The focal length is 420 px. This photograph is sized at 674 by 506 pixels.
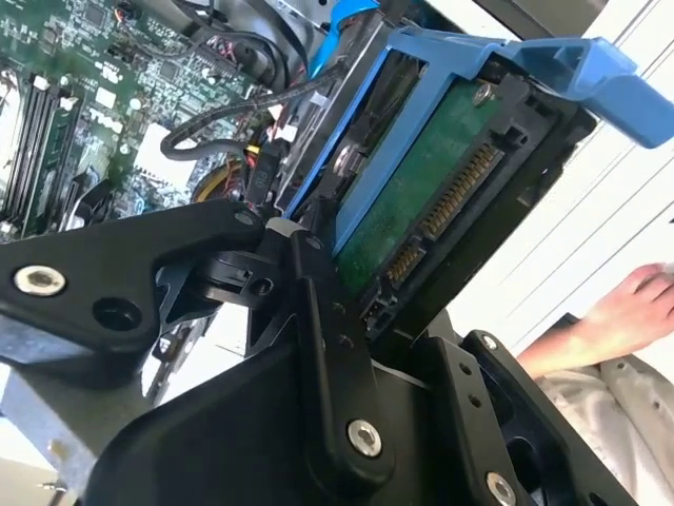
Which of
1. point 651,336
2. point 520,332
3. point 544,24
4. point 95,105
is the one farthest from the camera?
point 651,336

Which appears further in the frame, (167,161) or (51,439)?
(167,161)

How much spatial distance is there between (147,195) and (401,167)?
31.8cm

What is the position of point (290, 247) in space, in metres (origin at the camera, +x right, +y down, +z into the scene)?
(-0.012, -0.001, 0.112)

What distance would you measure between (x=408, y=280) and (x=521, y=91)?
0.049 m

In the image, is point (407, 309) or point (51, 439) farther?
point (407, 309)

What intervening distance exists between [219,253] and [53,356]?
0.043m

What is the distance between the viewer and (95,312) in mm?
67

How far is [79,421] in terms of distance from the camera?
0.061 meters

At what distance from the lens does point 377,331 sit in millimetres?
111

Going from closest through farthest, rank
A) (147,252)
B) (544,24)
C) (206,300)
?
(147,252) → (206,300) → (544,24)

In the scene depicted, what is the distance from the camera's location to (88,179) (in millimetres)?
363

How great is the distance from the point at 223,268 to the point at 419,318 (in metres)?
0.052

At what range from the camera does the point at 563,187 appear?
0.388m

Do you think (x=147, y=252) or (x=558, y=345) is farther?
(x=558, y=345)

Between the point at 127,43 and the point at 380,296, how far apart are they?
1.031 ft

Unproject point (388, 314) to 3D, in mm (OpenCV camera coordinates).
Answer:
(14, 16, 109)

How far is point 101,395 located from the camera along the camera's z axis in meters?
0.065

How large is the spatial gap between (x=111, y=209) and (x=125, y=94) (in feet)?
0.354

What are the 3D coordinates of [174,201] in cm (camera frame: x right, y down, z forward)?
(-14.6, -4.5, 37.7)

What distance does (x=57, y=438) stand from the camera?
0.198 ft

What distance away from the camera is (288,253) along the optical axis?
110 mm

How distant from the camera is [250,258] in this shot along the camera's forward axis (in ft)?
0.339
